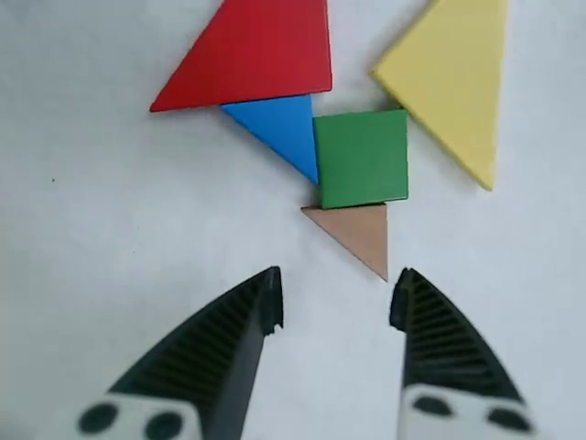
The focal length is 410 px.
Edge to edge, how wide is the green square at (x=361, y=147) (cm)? 3.3 cm
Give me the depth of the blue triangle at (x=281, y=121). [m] 0.150 m
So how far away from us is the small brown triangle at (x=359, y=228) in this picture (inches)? 6.4 in
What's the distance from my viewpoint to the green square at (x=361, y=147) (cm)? 15.3 cm
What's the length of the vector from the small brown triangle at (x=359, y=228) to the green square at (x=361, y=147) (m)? 0.032 m
